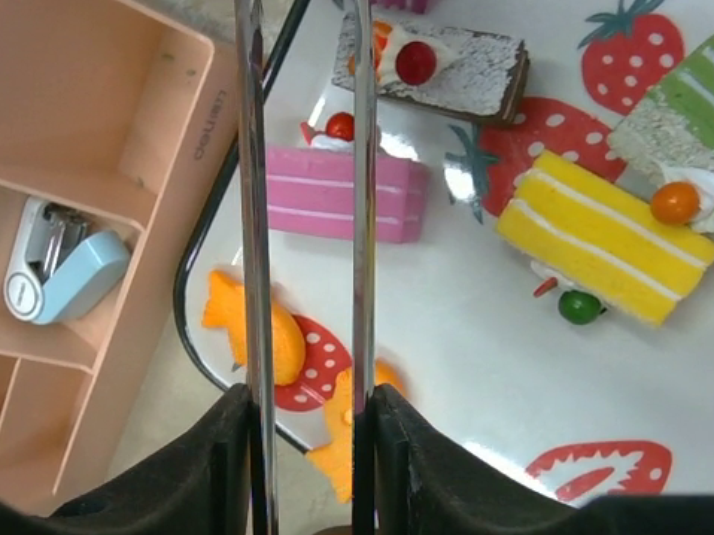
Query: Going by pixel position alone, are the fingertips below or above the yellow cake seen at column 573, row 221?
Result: below
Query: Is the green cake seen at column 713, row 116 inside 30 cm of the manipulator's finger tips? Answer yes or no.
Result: yes
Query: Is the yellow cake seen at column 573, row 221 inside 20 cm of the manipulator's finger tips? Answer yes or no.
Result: yes
